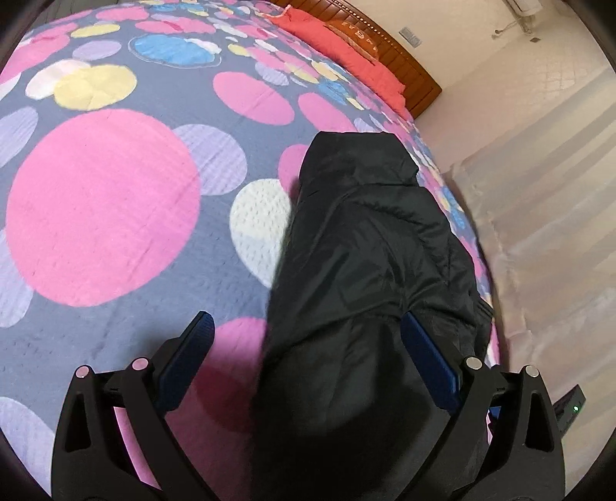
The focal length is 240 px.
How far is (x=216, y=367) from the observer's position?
127 millimetres

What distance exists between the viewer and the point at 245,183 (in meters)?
0.21

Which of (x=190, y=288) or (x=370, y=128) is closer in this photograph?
(x=190, y=288)

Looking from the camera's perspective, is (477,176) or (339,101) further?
(477,176)

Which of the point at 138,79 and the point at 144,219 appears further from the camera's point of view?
the point at 138,79

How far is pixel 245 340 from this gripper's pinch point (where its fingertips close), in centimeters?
5.3

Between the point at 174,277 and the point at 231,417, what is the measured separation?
0.10 meters

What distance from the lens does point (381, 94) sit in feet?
3.31

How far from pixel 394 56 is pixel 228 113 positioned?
1.64m

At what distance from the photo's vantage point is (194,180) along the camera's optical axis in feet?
0.57

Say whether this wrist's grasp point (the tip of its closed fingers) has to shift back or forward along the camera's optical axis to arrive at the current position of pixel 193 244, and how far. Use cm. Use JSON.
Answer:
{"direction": "forward", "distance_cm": 2.3}

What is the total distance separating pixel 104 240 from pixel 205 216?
0.08m

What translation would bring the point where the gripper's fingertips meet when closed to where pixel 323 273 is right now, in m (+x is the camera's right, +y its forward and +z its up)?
(0.009, 0.004, 0.021)

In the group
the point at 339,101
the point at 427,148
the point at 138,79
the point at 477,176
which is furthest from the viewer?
the point at 427,148

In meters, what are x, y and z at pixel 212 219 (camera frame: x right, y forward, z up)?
(-0.074, 0.172, 0.023)

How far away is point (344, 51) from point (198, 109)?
1.15 metres

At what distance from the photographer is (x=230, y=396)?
0.403 feet

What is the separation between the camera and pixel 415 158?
73.8 cm

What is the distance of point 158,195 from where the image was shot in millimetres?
147

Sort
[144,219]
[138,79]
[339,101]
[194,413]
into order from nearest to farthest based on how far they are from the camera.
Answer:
[194,413] < [144,219] < [138,79] < [339,101]

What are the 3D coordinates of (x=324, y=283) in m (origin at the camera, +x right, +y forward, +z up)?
(0.009, 0.132, -0.019)

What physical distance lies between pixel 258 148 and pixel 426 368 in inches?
9.72

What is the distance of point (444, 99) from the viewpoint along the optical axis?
1244 millimetres

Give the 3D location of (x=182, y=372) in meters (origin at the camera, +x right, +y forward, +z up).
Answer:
(-0.048, 0.072, -0.046)

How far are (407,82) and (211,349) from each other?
1867 millimetres

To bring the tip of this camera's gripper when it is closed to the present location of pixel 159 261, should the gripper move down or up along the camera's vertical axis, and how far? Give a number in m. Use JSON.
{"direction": "up", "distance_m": 0.027}

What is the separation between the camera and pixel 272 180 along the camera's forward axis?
0.764ft
